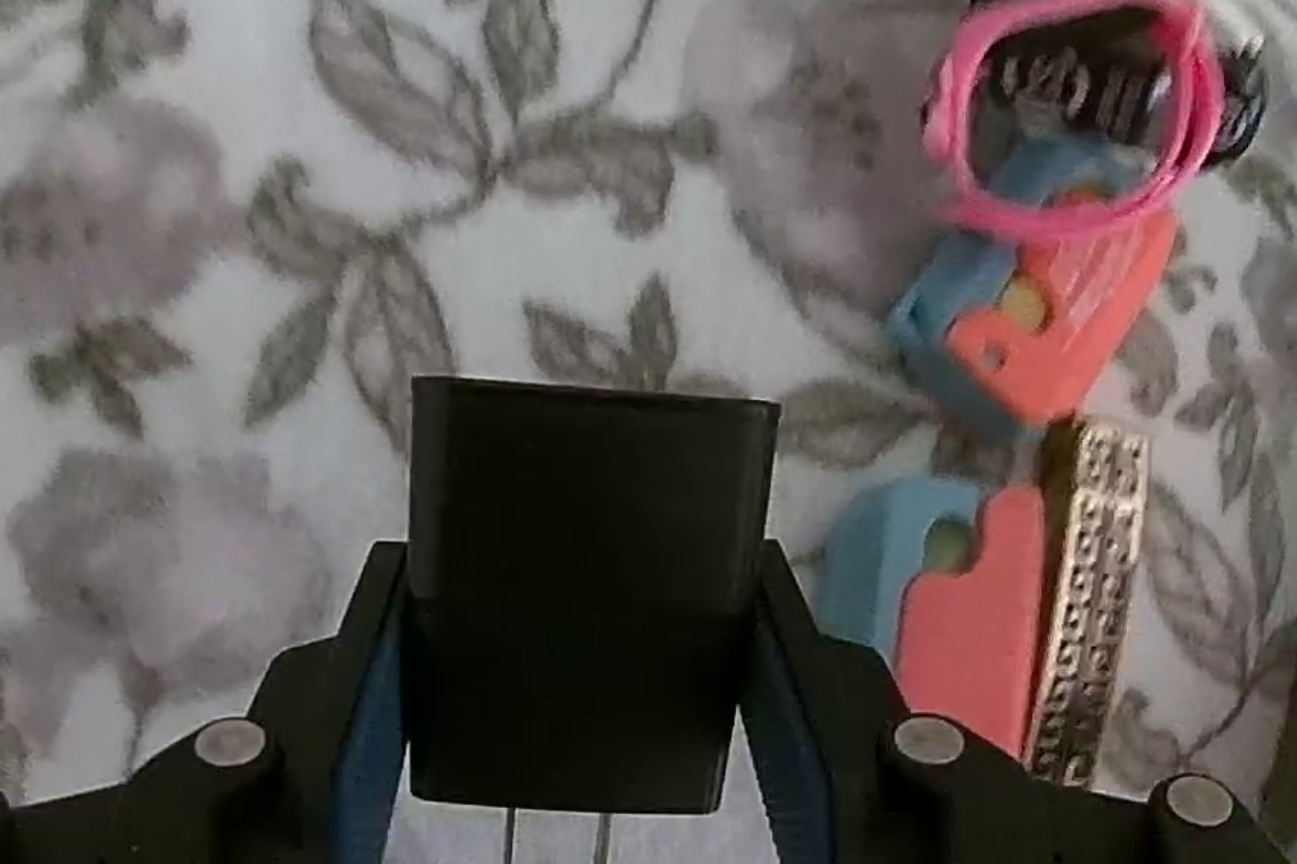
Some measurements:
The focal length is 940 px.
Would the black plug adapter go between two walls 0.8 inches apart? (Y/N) N
